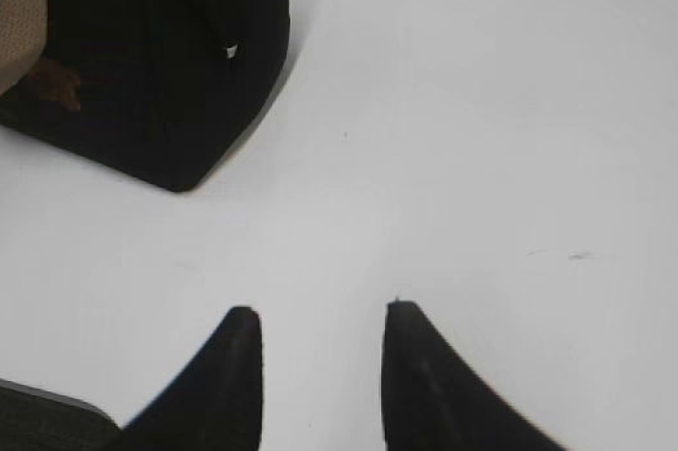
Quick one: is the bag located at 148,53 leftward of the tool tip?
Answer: yes
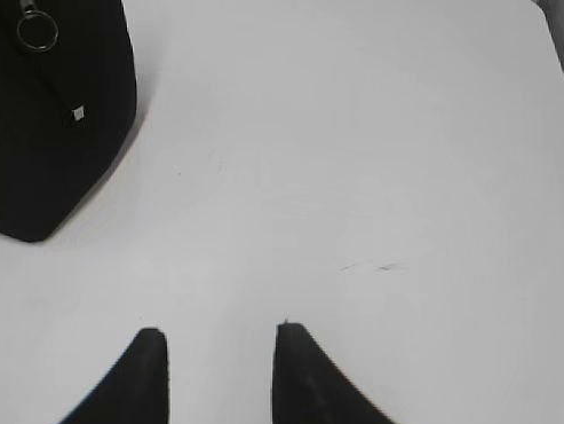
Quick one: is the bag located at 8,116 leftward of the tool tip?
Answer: yes
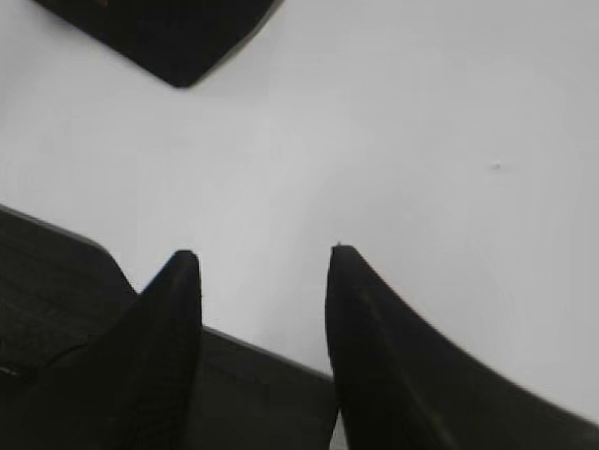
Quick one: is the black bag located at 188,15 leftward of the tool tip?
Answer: yes
